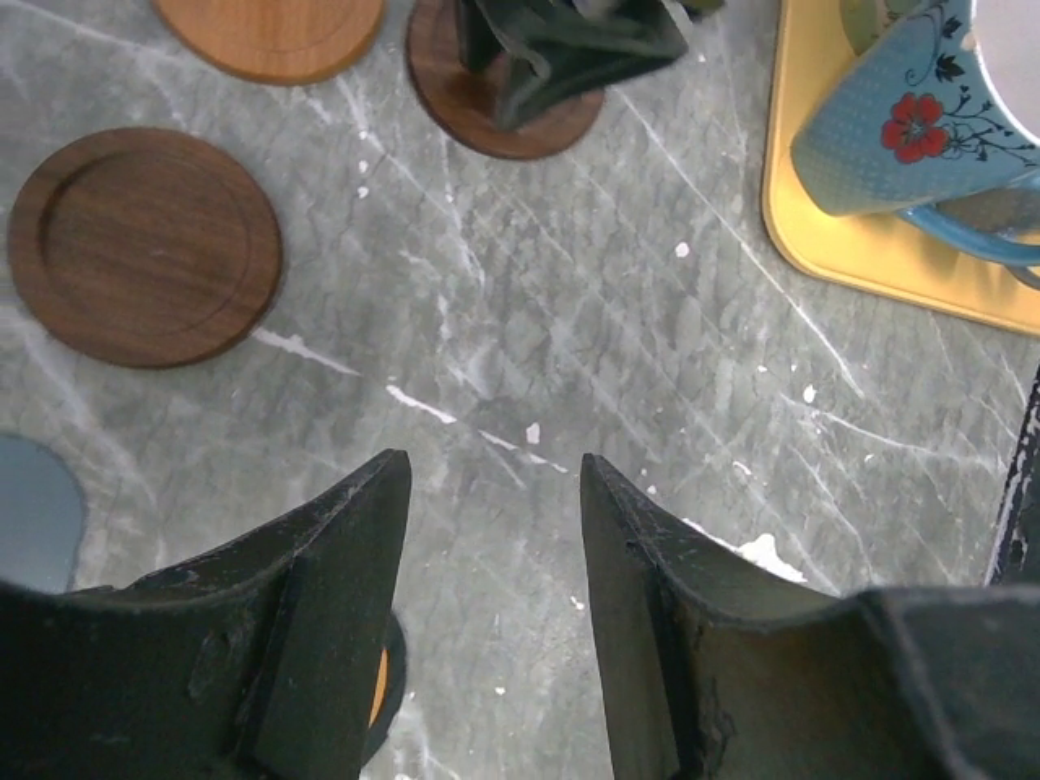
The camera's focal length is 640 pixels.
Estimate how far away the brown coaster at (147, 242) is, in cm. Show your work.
True span ≈ 8.8 cm
Opposite edges: (144, 129), (144, 366)
Span in the image = 366 − 129 = 237 px
Distance from the camera = focal length × true span / span in the image = 640 × 8.8 / 237 = 23.8 cm
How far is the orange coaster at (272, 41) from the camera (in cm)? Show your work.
True span ≈ 7.0 cm
Opposite edges: (184, 42), (371, 42)
Span in the image = 371 − 184 = 187 px
Distance from the camera = focal length × true span / span in the image = 640 × 7.0 / 187 = 24.0 cm
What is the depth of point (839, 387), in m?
0.315
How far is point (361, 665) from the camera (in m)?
0.110
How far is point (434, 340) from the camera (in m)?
0.262
